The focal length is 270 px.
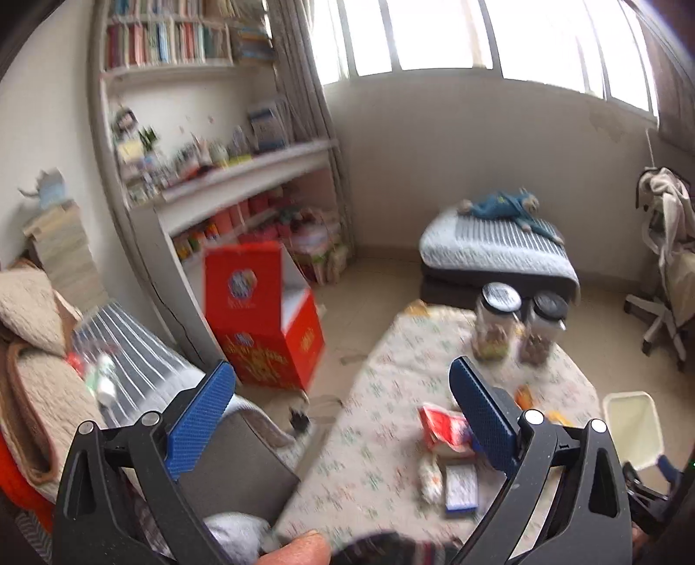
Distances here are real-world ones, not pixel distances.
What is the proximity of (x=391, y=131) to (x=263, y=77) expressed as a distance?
793 mm

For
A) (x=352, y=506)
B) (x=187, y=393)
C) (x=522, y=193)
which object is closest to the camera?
(x=187, y=393)

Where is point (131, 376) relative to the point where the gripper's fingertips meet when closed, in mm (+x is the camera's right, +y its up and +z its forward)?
(-325, -102, 172)

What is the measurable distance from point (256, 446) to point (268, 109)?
1399 millimetres

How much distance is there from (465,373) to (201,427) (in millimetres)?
107

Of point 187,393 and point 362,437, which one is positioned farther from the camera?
point 362,437

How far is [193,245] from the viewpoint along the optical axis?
0.92 meters

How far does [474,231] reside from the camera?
0.87 m

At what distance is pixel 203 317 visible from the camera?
734mm

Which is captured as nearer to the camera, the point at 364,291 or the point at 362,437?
the point at 362,437

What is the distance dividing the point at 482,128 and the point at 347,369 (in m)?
1.23

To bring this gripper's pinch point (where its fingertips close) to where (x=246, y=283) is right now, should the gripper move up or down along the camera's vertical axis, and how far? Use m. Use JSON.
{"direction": "up", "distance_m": 0.049}

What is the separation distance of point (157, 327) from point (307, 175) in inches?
42.35

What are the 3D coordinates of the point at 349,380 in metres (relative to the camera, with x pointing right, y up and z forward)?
(0.025, -0.323, 0.904)

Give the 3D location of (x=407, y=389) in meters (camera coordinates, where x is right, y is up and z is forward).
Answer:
(0.141, -0.220, 0.542)

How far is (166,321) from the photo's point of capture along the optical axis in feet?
2.85

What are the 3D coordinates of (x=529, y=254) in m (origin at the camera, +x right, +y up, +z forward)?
(0.594, 0.106, 0.695)

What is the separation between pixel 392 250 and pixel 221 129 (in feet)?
3.80

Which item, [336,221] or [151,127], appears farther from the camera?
[336,221]

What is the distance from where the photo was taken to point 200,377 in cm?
31.8

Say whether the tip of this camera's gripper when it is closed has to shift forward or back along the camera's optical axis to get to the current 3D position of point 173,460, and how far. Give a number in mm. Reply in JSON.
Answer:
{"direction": "back", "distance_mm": 72}

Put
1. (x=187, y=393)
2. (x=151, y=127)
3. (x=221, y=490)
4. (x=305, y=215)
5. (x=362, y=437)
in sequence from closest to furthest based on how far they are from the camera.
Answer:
(x=187, y=393), (x=221, y=490), (x=362, y=437), (x=151, y=127), (x=305, y=215)

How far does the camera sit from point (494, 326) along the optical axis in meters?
0.51

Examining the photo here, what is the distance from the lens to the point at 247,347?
2.607 feet

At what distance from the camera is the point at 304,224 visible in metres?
1.27

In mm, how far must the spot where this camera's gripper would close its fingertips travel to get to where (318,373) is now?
863

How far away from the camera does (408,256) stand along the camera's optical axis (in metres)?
1.51
